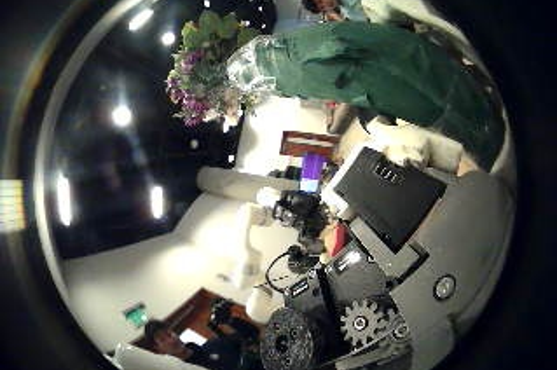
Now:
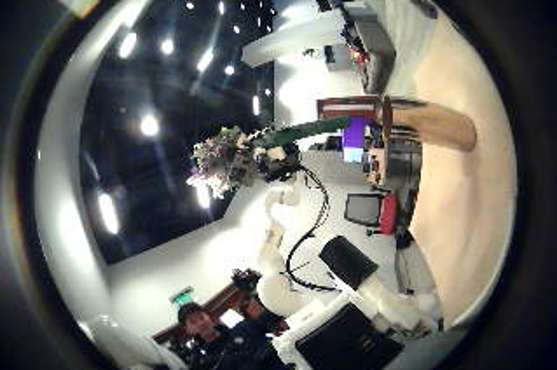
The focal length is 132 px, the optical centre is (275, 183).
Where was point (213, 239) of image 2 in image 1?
[163, 254]
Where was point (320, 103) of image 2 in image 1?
[285, 134]
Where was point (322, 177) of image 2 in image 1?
hidden
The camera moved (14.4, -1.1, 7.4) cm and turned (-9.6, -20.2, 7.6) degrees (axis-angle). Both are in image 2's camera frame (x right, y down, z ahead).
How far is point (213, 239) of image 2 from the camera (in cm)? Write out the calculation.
Same point in image 1: (163, 254)
Lens distortion: too large to triangulate
Depth by eye ≈ 229.4 cm
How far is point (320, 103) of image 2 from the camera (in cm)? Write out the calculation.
Same point in image 1: (285, 134)
Lens distortion: too large to triangulate
Depth by eye ≈ 364.7 cm
